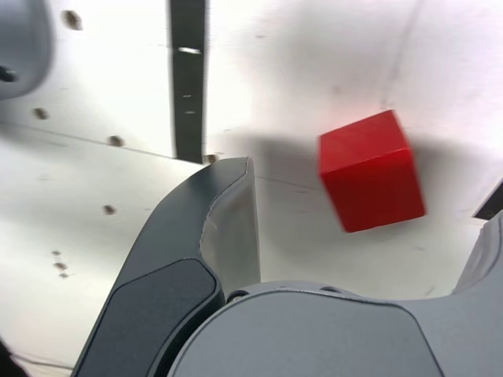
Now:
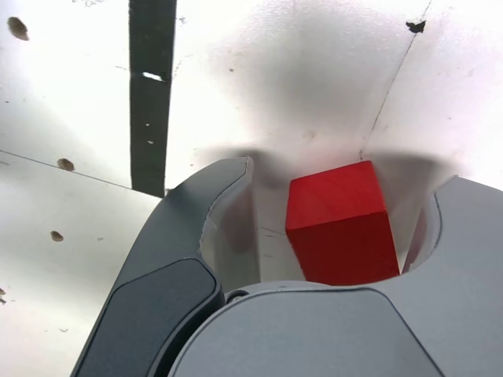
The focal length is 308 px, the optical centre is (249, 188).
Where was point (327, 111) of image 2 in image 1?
[348, 66]
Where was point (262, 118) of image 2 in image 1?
[290, 79]
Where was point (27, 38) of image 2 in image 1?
[81, 28]
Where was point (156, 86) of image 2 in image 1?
[192, 58]
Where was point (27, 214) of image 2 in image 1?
[83, 191]
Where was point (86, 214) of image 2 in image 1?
[135, 186]
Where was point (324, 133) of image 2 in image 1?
[347, 87]
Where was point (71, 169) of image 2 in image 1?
[121, 145]
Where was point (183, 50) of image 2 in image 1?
[215, 23]
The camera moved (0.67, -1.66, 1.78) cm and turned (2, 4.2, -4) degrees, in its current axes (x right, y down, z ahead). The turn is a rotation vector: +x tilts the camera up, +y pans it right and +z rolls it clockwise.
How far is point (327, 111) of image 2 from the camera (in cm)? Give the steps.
Same point in image 1: (348, 66)
Lens distortion: small
Corrected for the turn = (348, 66) rotated by (-2, -4.2, 4) degrees = (330, 87)
Shift in y = 87 - 111 = -24 px
Pixels from centre = 87 - 188 = -101 px
Depth = (focal length * move down - pixels from centre * move ahead) / shift = (308 * (-1.66) - (-101) * 1.78) / (-24) = (-511.28 - (-179.78)) / (-24) = -331.5 / (-24) = 13.8 cm
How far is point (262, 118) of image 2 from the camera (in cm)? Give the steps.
Same point in image 1: (290, 79)
Lens distortion: small
Corrected for the turn = (290, 79) rotated by (-2, -4.2, 4) degrees = (274, 94)
Shift in y = 94 - 118 = -24 px
Pixels from centre = 94 - 188 = -94 px
Depth = (focal length * move down - pixels from centre * move ahead) / shift = (308 * (-1.66) - (-94) * 1.78) / (-24) = (-511.28 - (-167.32)) / (-24) = -343.96 / (-24) = 14.3 cm
